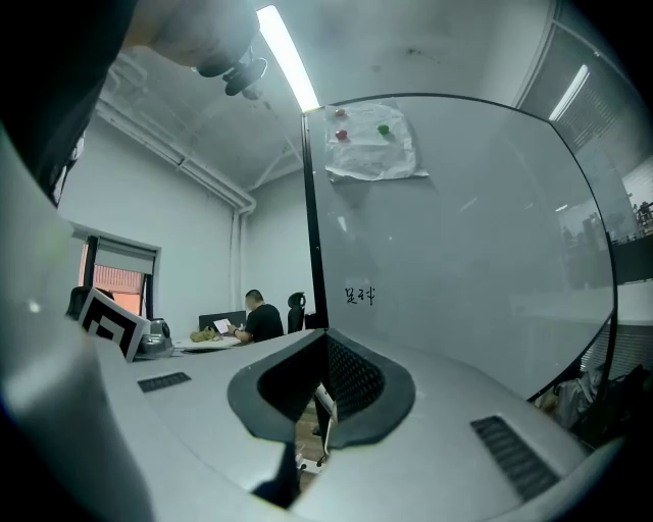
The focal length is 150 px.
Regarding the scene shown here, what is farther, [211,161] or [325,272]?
[211,161]

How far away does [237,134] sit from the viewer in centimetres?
182.5

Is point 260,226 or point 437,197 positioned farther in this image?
point 260,226

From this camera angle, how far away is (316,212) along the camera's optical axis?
0.961ft

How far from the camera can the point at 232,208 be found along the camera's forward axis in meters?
2.620

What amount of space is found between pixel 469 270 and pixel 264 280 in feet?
8.647

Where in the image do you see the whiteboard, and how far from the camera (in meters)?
[458, 256], 0.219 meters

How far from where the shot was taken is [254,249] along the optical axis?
2.652 metres

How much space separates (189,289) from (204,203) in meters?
1.349

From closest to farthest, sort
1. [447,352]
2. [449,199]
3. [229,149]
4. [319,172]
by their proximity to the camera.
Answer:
1. [447,352]
2. [449,199]
3. [319,172]
4. [229,149]

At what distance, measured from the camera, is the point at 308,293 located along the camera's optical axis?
2.272 m

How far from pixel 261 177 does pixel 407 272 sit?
288.5cm

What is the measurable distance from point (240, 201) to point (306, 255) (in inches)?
63.11

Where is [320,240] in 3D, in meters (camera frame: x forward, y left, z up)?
(0.281, 0.009, 0.034)

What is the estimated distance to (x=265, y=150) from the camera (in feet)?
7.477

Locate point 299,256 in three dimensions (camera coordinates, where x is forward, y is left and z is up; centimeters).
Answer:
(240.4, 41.4, 3.8)

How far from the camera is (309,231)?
0.952 feet

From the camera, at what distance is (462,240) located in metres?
0.221
